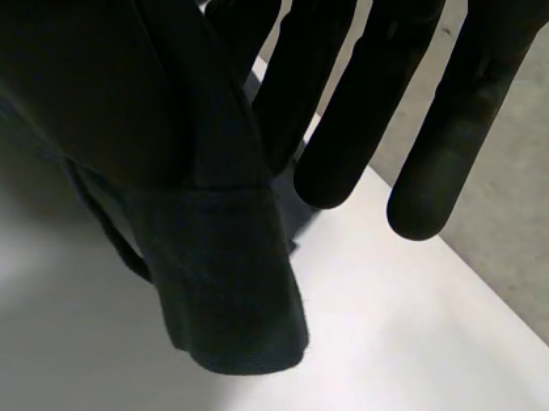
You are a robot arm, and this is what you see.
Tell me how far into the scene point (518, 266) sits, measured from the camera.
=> 60.4cm
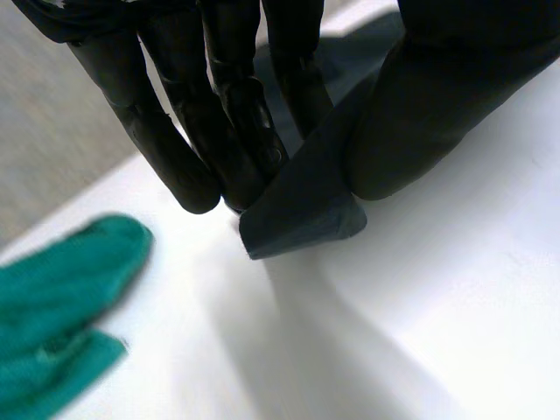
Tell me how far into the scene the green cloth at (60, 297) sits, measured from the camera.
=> 32.6cm
